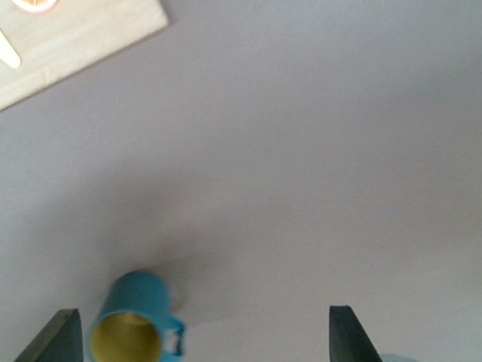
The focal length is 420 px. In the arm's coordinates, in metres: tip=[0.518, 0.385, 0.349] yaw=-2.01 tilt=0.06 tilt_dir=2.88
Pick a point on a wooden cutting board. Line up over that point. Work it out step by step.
Wooden cutting board: pixel (108, 8)
Where the gripper would land: (217, 158)
Error right in the image ~ -0.116 m
Error up in the image ~ 0.172 m
Image right, in the arm's axes = (cos(yaw), sin(yaw)) = (cos(-2.01), sin(-2.01)) = (-0.425, -0.905)
Image up, in the arm's axes = (-sin(yaw), cos(yaw)) = (0.905, -0.425)
Move = error right * image right + error up * image up = -0.116 * (-0.425, -0.905) + 0.172 * (0.905, -0.425) = (0.205, 0.032) m
New position = tip + move = (0.518, 0.385) + (0.205, 0.032) = (0.723, 0.417) m
Length of the move = sqrt(0.205**2 + 0.032**2) = 0.207 m
Lined up before moving (within 0.02 m)? 0.207 >= 0.02, so no
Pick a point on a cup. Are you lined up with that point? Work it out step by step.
Cup: pixel (130, 329)
Where the gripper would land: (217, 158)
Error right in the image ~ -0.111 m
Error up in the image ~ -0.202 m
Image right, in the arm's axes = (cos(yaw), sin(yaw)) = (cos(-2.01), sin(-2.01)) = (-0.425, -0.905)
Image up, in the arm's axes = (-sin(yaw), cos(yaw)) = (0.905, -0.425)
Move = error right * image right + error up * image up = -0.111 * (-0.425, -0.905) + (-0.202) * (0.905, -0.425) = (-0.136, 0.186) m
New position = tip + move = (0.518, 0.385) + (-0.136, 0.186) = (0.382, 0.571) m
Length of the move = sqrt((-0.136)**2 + 0.186**2) = 0.230 m
Lined up (within 0.02 m)? 0.230 >= 0.02, so no
